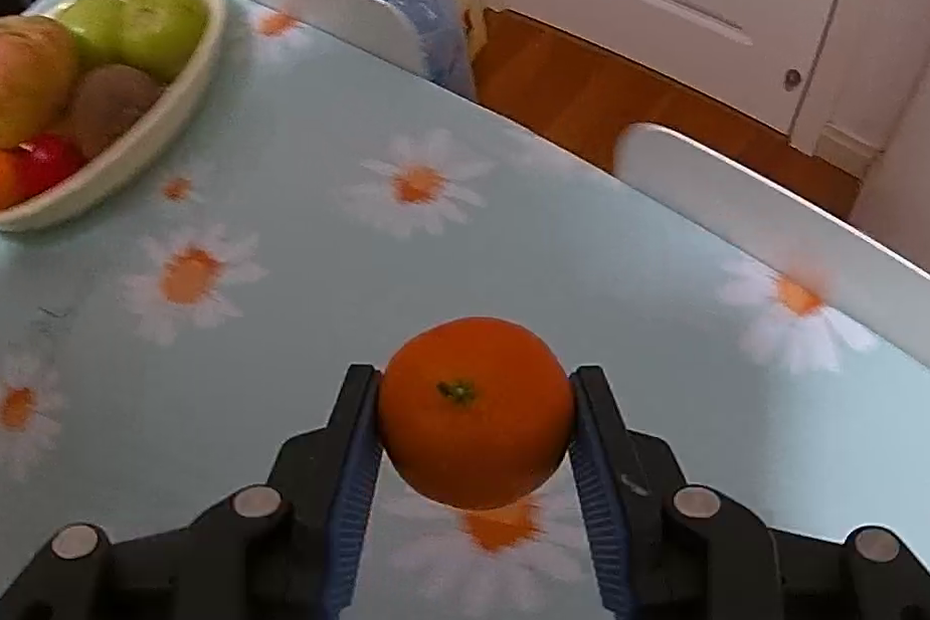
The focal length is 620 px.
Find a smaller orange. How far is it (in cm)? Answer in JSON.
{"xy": [475, 410], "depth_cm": 9.7}
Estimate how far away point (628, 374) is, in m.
0.193
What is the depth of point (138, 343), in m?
0.218
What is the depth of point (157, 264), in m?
0.239
